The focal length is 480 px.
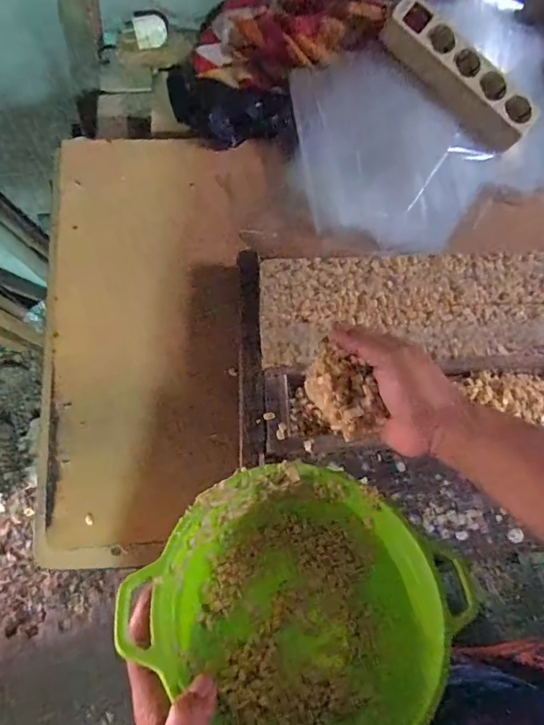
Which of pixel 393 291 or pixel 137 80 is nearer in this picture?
pixel 393 291

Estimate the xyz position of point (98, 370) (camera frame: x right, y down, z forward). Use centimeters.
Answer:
(-20.0, 1.0, 54.4)

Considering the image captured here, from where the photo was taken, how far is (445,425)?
1.174ft

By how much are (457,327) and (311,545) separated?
0.28 m

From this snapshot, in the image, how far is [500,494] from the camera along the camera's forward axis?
0.36 m

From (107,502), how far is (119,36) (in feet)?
2.14

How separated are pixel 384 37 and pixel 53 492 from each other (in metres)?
0.68

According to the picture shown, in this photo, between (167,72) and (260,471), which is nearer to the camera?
(260,471)

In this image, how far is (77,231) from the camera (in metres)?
0.59

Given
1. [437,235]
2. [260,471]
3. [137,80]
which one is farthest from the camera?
[137,80]

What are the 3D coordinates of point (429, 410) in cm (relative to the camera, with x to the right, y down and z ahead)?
(11.8, 3.6, 35.8)

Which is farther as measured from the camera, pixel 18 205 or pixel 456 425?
pixel 18 205

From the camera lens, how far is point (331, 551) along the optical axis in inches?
17.19

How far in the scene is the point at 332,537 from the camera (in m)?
0.44

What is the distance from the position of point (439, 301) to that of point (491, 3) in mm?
478

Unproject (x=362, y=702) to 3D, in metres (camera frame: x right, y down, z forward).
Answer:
(0.070, 0.265, 0.361)

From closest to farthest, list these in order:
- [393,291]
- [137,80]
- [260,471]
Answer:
[260,471], [393,291], [137,80]

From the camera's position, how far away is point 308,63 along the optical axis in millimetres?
650

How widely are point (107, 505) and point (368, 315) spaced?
0.35 metres

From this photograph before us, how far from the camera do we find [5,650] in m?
1.20

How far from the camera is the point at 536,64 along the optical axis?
706 mm

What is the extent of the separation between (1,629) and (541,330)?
144.0 centimetres

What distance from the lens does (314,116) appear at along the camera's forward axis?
63.1 cm
